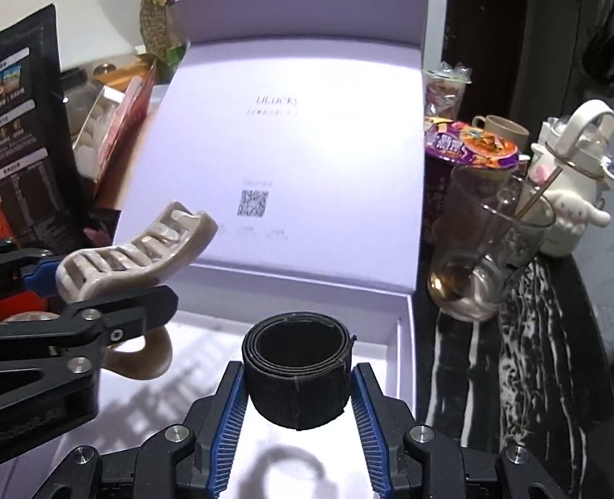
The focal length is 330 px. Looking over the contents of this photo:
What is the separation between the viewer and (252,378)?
0.102m

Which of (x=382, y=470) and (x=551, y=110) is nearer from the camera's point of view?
(x=382, y=470)

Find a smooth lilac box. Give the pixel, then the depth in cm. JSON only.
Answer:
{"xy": [405, 346], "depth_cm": 17.9}

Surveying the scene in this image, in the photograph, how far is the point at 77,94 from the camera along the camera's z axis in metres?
0.323

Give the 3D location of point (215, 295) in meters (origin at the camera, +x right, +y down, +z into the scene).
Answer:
(-0.066, 0.032, 0.228)

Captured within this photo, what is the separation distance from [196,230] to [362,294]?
4.26 inches

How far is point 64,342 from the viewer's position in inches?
3.07

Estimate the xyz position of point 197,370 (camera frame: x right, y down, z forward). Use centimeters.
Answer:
(-7.7, 8.3, 20.9)

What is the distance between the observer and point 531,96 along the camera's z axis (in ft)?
7.900

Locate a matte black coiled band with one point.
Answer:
(299, 378)

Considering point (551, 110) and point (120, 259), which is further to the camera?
point (551, 110)

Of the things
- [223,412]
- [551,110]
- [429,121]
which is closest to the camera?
[223,412]

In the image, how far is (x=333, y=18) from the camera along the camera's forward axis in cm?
24.0

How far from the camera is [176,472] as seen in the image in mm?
60

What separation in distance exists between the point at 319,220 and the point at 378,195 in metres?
0.043

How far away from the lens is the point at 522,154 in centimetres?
28.3

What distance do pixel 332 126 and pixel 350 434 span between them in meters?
0.209

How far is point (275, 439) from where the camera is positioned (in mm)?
175

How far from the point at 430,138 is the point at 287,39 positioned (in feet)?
0.533
